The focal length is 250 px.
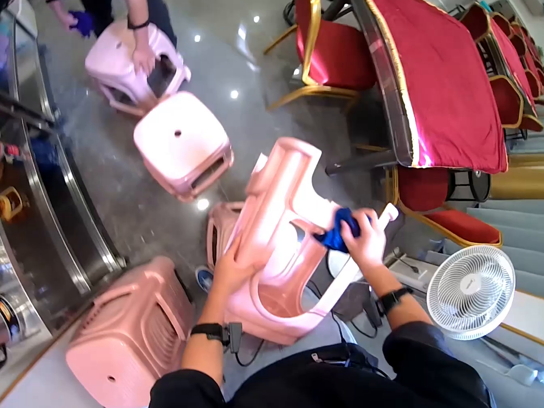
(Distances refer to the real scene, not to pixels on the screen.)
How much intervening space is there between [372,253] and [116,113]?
1353 mm

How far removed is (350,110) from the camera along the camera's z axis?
143.6cm

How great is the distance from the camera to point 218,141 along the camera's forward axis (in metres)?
0.88

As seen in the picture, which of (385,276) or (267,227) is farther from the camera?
(267,227)

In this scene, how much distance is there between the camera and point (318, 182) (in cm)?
147.1

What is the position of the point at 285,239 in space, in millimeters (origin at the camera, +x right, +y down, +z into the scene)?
(53, 132, 931)

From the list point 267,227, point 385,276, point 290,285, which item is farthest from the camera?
point 290,285

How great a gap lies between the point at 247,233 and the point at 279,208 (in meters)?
0.10

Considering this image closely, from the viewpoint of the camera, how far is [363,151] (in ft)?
4.29

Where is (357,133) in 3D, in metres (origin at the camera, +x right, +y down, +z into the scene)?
(0.540, -0.441, 1.463)

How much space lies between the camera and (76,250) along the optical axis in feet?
3.34

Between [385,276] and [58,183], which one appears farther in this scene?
[58,183]

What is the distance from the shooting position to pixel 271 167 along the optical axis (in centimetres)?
61.8

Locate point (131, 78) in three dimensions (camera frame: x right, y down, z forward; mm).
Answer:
(-530, -508, 774)

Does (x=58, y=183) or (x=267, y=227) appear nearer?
(x=267, y=227)

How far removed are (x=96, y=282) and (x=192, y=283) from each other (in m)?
0.58

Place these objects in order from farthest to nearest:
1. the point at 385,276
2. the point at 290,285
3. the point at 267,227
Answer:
the point at 290,285
the point at 267,227
the point at 385,276

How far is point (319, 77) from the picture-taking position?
0.99 meters

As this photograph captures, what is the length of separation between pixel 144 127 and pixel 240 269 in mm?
617

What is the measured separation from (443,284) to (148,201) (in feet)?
4.48

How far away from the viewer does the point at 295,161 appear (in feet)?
1.91

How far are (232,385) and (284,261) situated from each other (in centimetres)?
48.9

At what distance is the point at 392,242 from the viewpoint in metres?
1.53
